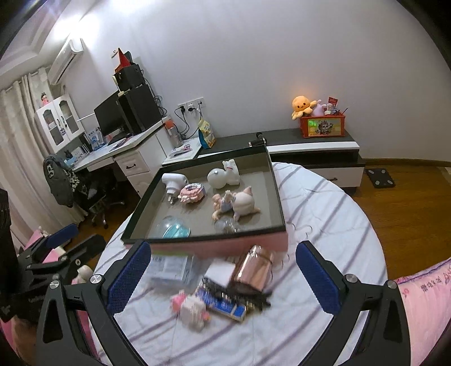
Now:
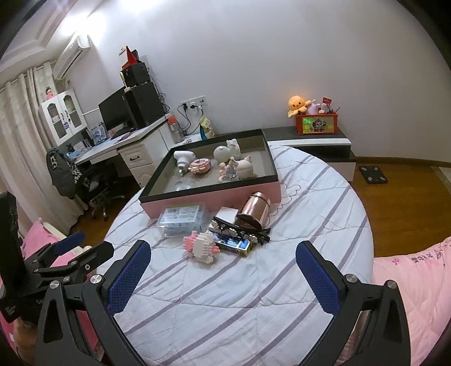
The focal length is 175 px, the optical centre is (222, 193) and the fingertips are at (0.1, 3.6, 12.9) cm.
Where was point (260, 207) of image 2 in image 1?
[260, 269]
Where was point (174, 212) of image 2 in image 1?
[159, 262]
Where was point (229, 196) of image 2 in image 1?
[224, 246]
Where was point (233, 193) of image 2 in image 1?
[227, 244]
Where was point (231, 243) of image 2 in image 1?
[224, 307]
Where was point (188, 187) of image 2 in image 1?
[176, 227]
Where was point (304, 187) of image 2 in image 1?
[316, 229]
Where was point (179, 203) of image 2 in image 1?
[165, 250]
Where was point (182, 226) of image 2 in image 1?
[168, 281]
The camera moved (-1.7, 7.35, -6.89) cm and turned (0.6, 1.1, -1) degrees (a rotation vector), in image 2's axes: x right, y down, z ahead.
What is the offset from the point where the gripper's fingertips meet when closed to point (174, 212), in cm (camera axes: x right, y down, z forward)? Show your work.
Same point in image 1: (159, 262)
Lens distortion: too large to triangulate
Depth by eye ≈ 31.0 cm
Right of the camera ≈ -8.7 cm
Down from the camera ≈ 3.6 cm
From the fingertips = (right, down, depth) − fingertips = (-8.7, 3.6, 31.0) − (0.1, 3.6, 12.9) = (-8.8, 0.0, 18.1) cm
Between the fingers? no
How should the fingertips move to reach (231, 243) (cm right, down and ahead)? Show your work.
Same point in image 1: (224, 307)
Lens distortion: too large to triangulate
Depth by eye ≈ 25.1 cm
Right of the camera ≈ 1.4 cm
Down from the camera ≈ 7.4 cm
From the fingertips = (right, down, depth) − fingertips = (1.4, 7.4, 25.1) − (0.1, 3.6, 12.9) = (1.3, 3.8, 12.2) cm
Between the fingers? no
